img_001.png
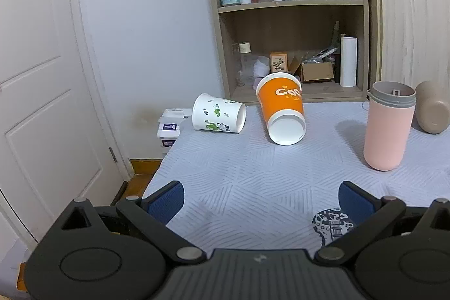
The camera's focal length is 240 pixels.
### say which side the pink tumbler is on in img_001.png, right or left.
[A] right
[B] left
A

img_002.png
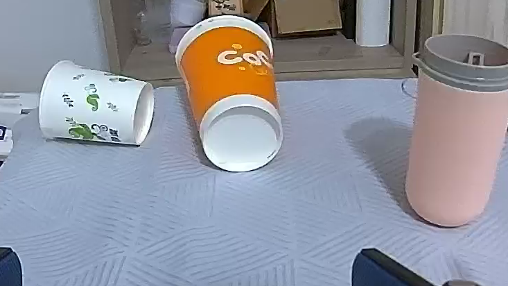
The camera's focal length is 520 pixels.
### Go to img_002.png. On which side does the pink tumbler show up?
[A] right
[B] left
A

